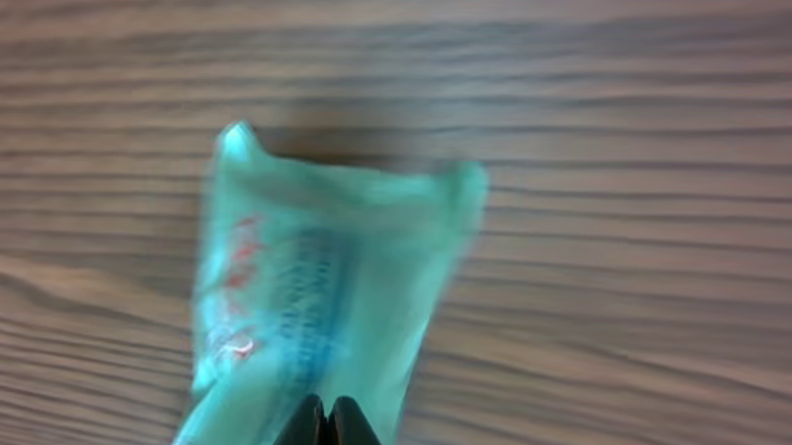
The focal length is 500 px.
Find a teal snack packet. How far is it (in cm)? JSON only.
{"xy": [335, 241], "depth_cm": 14.3}
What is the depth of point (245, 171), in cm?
15.8
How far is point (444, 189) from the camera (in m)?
0.158
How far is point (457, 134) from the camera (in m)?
0.157
